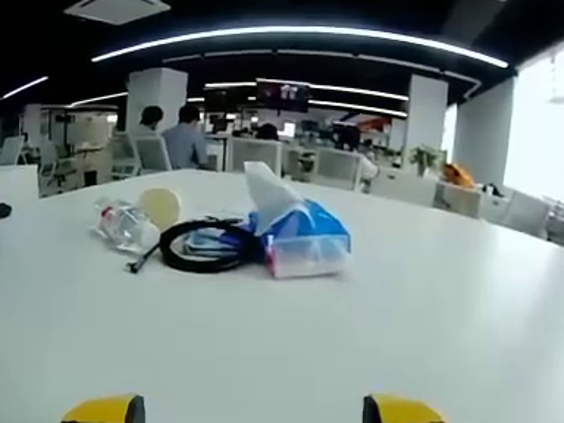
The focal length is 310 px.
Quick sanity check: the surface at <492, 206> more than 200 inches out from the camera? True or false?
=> False.
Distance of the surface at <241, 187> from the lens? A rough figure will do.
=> 40 inches.
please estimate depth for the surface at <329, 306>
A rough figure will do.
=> 12 inches.
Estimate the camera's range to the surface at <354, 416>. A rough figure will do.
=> 7 inches.
